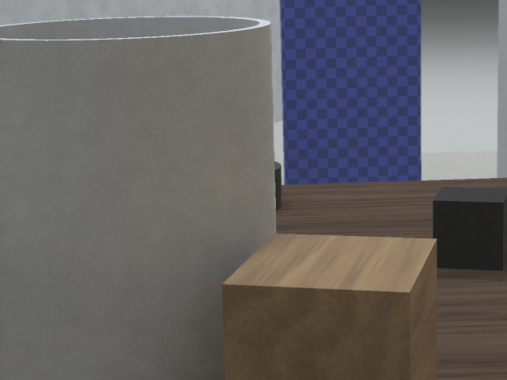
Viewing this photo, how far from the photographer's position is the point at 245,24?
37.2 cm

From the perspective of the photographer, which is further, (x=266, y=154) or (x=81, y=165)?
(x=266, y=154)

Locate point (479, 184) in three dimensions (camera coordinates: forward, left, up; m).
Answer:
(0.638, -0.113, 0.003)

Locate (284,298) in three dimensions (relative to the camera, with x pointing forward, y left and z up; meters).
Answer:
(0.288, -0.007, -0.024)

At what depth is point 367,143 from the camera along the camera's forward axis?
3.248m

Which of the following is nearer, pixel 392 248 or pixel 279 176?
pixel 392 248

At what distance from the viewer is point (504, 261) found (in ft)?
1.580

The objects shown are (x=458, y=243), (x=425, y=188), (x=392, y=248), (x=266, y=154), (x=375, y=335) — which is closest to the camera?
(x=375, y=335)

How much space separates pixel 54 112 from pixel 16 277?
0.154 feet

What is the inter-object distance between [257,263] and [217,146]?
1.45 inches

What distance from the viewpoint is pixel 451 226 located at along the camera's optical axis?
0.479m

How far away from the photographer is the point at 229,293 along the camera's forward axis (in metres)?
0.291

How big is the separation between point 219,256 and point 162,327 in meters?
0.024

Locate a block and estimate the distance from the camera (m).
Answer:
(470,228), 0.477 m

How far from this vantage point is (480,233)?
0.476 metres

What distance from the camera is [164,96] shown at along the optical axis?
0.319 metres

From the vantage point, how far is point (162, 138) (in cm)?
32.1

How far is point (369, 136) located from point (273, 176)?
2.904m
